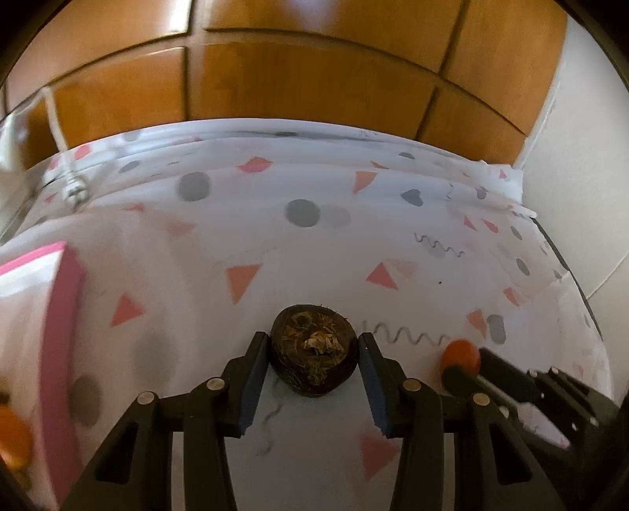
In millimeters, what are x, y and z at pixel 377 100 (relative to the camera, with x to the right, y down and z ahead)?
(103, -273, 299)

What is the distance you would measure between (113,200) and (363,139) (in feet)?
1.11

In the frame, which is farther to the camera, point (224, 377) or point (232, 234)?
point (232, 234)

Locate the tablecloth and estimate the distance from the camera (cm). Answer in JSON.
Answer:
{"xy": [314, 251], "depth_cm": 18.3}

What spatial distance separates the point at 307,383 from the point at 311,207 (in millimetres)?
153

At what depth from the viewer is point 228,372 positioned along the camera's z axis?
85 mm

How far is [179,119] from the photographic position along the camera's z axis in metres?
0.25

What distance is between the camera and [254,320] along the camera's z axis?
137mm

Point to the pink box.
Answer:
[63,314]

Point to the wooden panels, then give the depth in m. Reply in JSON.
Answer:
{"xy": [314, 75], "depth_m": 0.254}

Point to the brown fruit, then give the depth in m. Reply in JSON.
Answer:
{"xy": [314, 355], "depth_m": 0.105}

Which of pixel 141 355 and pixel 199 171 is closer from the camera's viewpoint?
pixel 141 355

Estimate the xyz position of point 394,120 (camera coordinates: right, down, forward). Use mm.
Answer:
(140, -258, 332)

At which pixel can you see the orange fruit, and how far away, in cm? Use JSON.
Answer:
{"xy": [460, 352], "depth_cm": 12.2}

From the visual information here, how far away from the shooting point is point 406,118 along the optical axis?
1.086 ft

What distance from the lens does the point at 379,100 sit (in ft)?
0.98

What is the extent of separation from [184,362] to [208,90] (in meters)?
0.33

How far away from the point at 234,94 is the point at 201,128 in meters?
0.07

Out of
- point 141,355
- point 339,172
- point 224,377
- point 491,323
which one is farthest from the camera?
point 339,172

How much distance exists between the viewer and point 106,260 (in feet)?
0.43

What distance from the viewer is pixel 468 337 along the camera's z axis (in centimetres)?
15.7

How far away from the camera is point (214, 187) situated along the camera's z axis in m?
0.19
